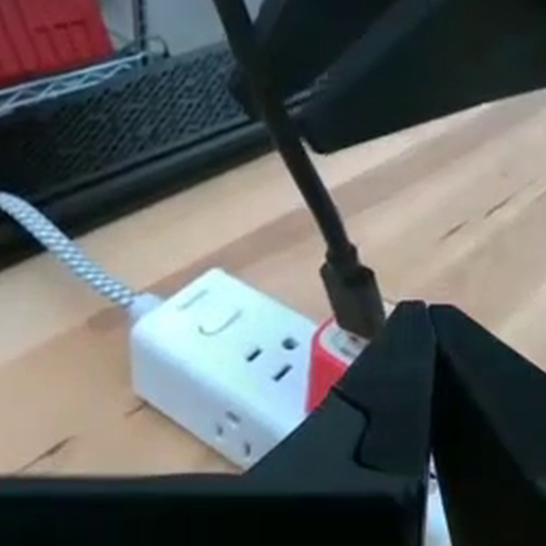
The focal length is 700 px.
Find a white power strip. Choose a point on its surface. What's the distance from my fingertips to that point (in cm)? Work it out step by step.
Where the fingertips would meet: pixel (431, 342), depth ≈ 11.0 cm
White power strip: pixel (221, 343), depth ≈ 24.5 cm
Forward = object depth − fingertip depth = 24.5 − 11.0 = 13.5 cm
Right of the fingertips ≈ -6.2 cm
Down from the fingertips ≈ 2.4 cm
Distance = √(forward² + right² + down²) = √(13.5² + (-6.2)² + 2.4²) = 15.0 cm
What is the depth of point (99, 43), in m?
1.241
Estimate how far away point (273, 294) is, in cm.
32.7
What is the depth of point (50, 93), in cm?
117.5
